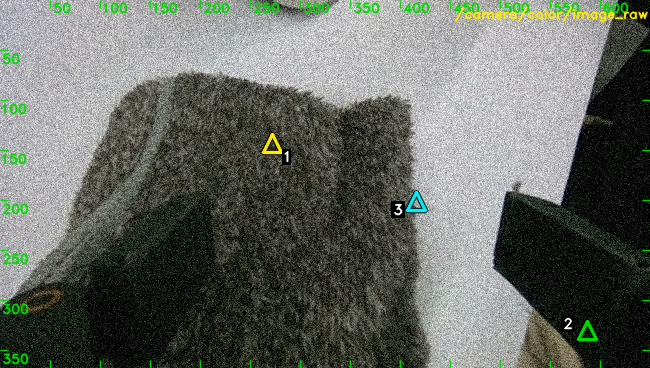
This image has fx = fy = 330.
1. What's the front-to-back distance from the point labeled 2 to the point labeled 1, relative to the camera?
7.6 cm
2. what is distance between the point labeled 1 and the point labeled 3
8.2 cm
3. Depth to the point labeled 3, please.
17.6 cm
